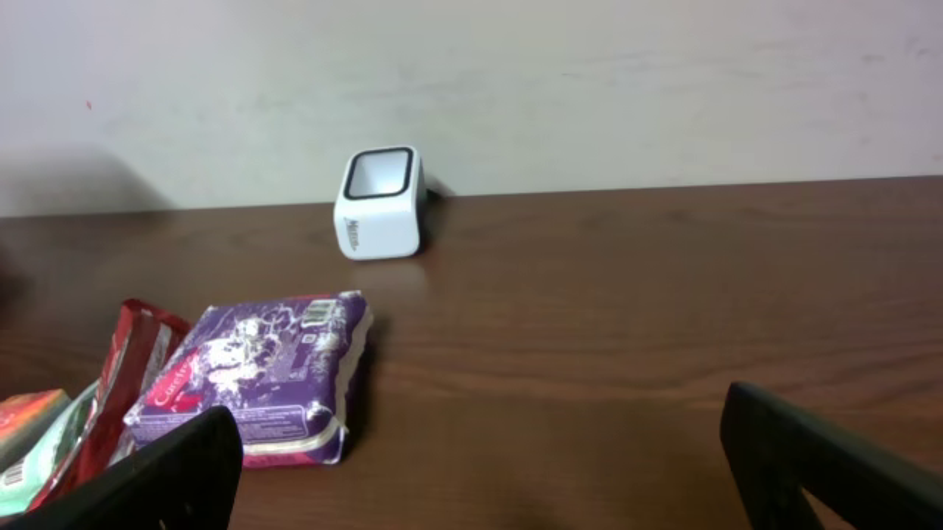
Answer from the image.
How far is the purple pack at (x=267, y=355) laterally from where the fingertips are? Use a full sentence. The arm's lateral step to align the jaws with the purple pack at (x=267, y=355) is 128 millimetres left.
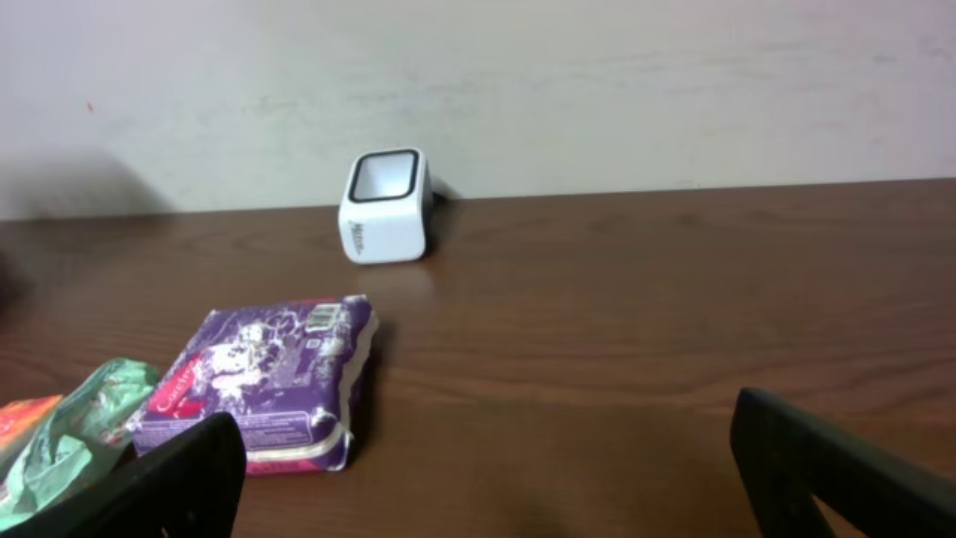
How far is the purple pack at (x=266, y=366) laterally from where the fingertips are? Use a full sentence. The arm's lateral step to align the jaws with the purple pack at (x=266, y=366) is 129 millimetres left.
